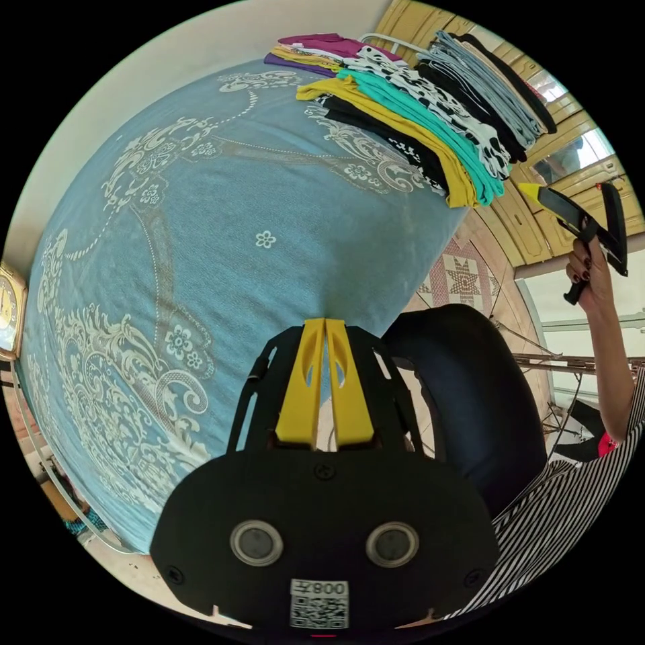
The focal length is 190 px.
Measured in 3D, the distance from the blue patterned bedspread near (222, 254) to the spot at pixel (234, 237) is 28 mm.
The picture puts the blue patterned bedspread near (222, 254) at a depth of 215 mm.
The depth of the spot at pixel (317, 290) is 228 mm.
